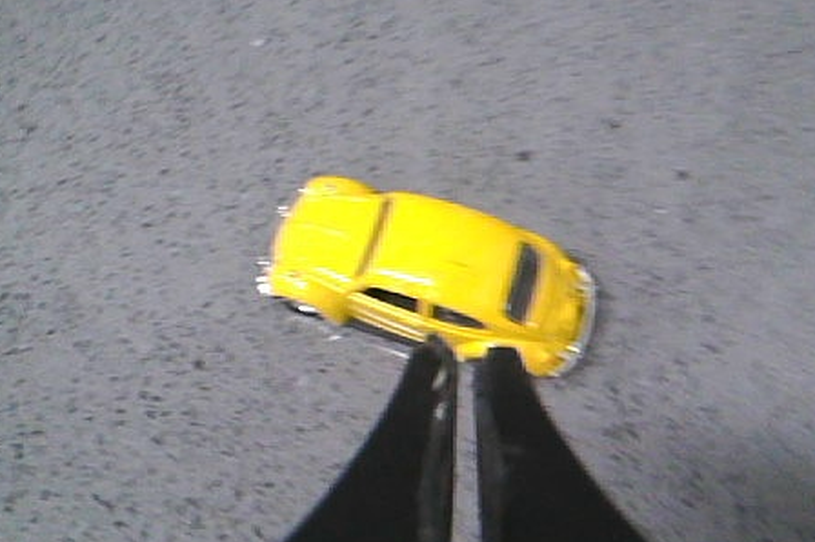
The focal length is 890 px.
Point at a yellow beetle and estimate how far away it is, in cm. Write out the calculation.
Pixel: (413, 268)
Edge pixels: (279, 230), (593, 319)
Apparent size = √((593 - 279)² + (319 - 230)²) = 326 px
Actual size ≈ 11.0 cm
Distance = focal length × actual size / apparent size = 890 × 11.0 / 326 = 30.0 cm
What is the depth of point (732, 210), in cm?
33.0
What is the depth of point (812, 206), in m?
0.331
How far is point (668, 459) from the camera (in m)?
0.285
